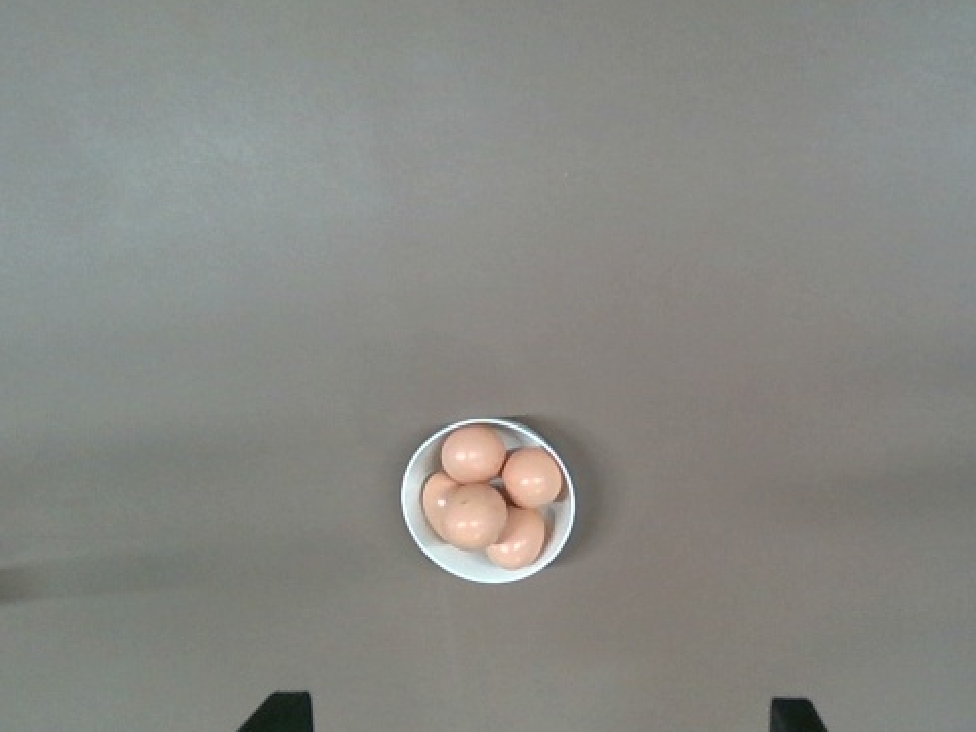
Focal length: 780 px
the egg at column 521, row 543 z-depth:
533 millimetres
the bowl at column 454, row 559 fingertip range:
399 millimetres
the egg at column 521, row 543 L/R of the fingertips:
Left
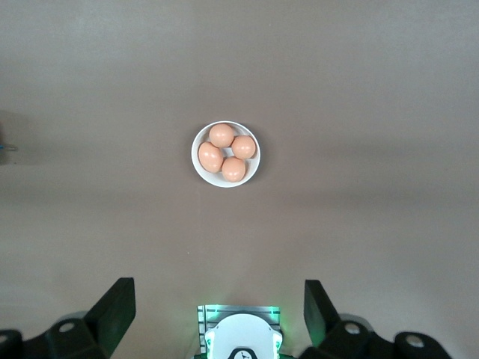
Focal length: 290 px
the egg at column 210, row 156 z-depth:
505 millimetres
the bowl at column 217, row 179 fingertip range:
366 millimetres
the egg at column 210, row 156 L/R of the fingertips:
Left
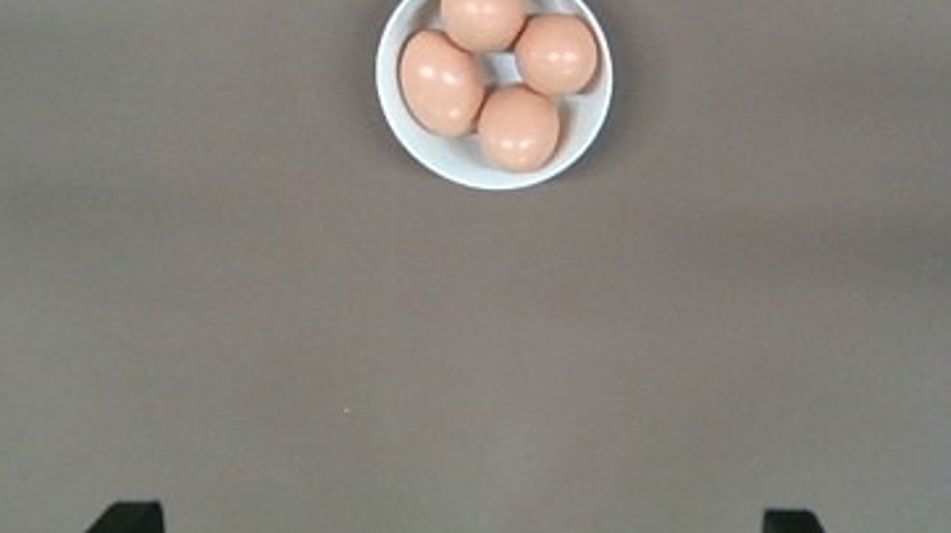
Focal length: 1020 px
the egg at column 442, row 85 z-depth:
516 millimetres
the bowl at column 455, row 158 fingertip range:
376 millimetres
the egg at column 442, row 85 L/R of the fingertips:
Left
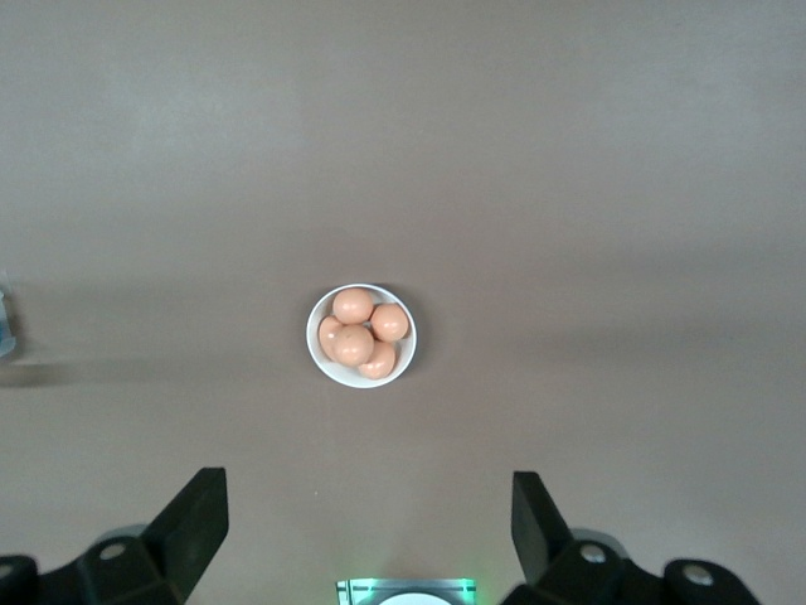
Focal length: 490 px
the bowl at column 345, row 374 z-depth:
548 millimetres
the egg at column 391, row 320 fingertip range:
356 millimetres
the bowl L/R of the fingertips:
Left
